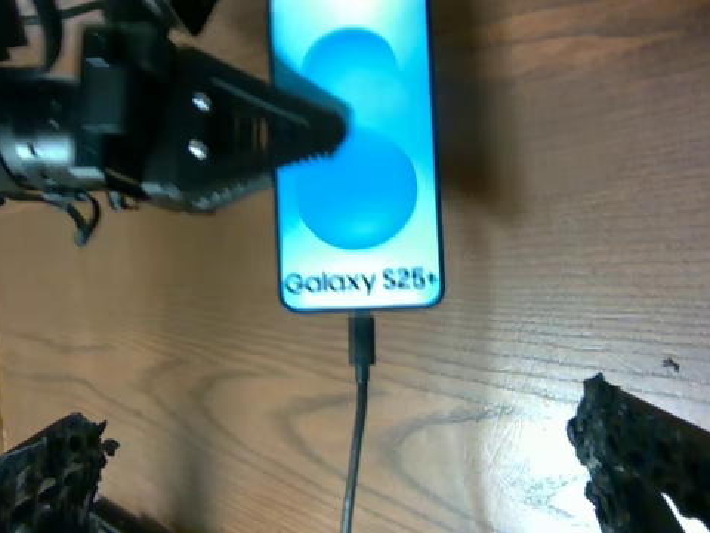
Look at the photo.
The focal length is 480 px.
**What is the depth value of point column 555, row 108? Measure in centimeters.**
Maybe 24.5 centimeters.

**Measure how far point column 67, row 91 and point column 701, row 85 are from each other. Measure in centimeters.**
About 27.4 centimeters apart.

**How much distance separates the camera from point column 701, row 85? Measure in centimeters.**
Its depth is about 21.3 centimeters.

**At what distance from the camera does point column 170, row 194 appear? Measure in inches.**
7.9 inches or so.

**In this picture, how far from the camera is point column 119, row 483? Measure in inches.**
I'd estimate 21.7 inches.

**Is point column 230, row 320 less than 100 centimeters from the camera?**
Yes

